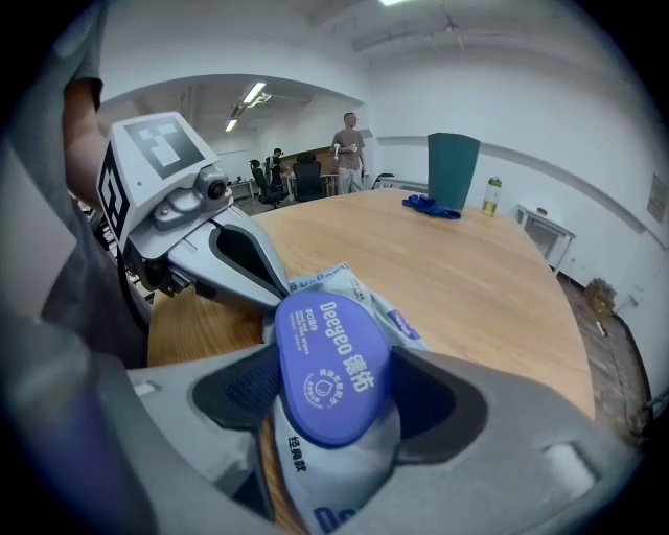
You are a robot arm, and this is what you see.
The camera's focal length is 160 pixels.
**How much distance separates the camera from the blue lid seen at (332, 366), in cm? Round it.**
10cm

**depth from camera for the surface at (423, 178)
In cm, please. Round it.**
227cm

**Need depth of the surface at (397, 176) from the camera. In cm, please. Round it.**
256cm

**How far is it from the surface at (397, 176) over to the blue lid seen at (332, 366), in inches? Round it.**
128in

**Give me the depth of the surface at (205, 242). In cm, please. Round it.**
10cm

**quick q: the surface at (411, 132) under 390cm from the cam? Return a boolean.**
true

